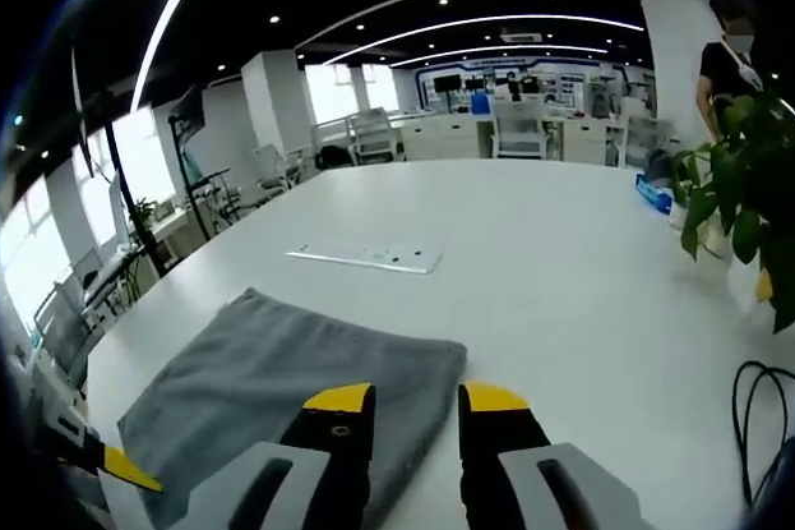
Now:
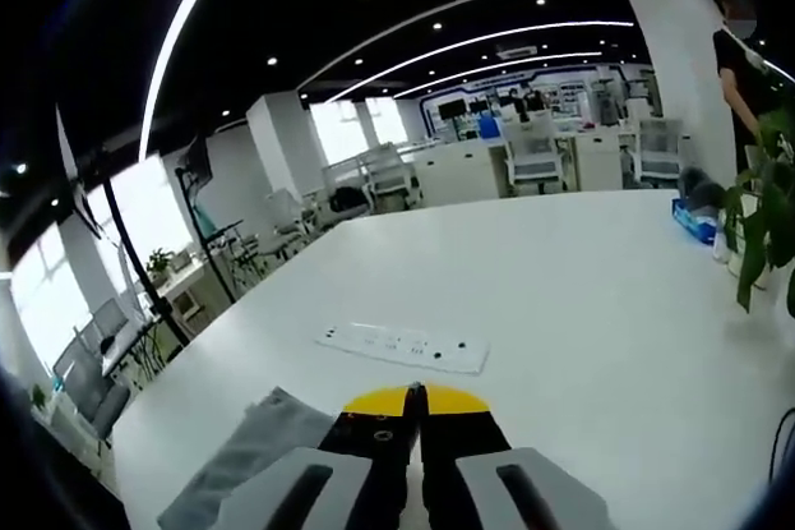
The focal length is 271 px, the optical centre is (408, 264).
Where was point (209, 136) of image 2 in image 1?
[204, 88]
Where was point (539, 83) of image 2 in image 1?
[538, 70]
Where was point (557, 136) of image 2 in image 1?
[545, 118]
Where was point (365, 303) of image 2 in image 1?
[338, 226]
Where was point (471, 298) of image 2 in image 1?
[431, 222]
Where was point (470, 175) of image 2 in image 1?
[455, 145]
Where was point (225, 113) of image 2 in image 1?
[220, 67]
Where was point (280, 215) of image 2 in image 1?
[264, 169]
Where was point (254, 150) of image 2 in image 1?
[245, 105]
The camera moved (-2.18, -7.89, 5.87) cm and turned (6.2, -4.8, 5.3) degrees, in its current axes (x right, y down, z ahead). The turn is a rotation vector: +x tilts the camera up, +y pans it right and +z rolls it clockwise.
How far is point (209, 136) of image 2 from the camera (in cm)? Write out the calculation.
In image 1: (204, 88)
Lens distortion: too large to triangulate
Depth by eye: about 356.7 cm
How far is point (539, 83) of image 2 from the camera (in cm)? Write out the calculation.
In image 1: (538, 70)
Lens distortion: too large to triangulate
Depth by eye: about 500.4 cm
